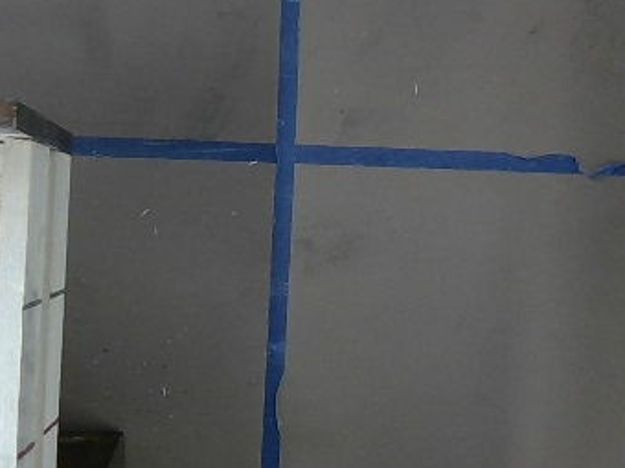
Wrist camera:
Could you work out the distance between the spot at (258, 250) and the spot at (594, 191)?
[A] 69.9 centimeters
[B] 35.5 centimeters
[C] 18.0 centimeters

C

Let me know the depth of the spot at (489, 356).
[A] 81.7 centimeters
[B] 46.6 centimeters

B

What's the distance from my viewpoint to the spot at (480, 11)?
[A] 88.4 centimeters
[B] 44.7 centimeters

B

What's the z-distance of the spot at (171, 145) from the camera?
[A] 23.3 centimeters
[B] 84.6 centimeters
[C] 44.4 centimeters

C

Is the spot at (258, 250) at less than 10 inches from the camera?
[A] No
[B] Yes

A

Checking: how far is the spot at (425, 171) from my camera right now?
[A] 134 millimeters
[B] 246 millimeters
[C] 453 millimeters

C

